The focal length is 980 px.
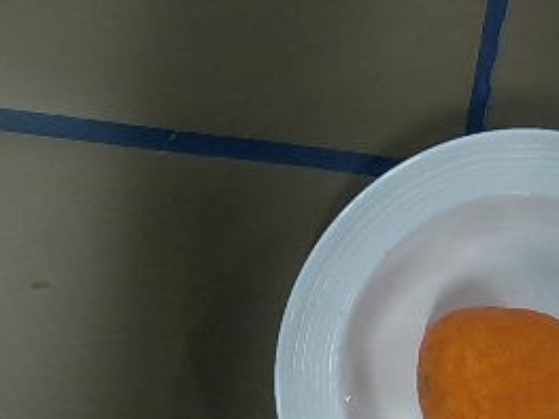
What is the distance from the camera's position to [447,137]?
0.466 metres

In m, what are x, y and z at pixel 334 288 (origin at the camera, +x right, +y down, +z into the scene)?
(0.025, 0.035, 0.440)

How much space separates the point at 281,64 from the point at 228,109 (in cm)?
3.2

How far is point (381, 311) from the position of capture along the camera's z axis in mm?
461

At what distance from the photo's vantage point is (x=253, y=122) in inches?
17.80

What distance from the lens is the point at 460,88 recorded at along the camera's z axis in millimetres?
463

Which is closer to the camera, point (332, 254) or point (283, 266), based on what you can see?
point (332, 254)

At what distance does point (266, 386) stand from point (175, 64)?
158mm

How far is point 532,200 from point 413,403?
0.115 metres

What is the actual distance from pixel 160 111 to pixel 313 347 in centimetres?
12.7

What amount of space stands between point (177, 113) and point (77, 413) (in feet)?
0.486

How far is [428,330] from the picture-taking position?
1.564ft

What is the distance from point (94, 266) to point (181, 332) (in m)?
0.051

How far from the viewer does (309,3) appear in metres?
0.447

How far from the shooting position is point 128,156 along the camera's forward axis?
44.7 centimetres

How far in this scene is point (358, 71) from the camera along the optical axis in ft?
1.492

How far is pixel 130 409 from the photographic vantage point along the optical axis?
0.466 m

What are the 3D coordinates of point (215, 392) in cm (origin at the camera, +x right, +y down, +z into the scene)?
(-3.0, 8.8, 47.0)

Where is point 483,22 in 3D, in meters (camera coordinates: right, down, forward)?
(0.095, -0.087, 0.459)
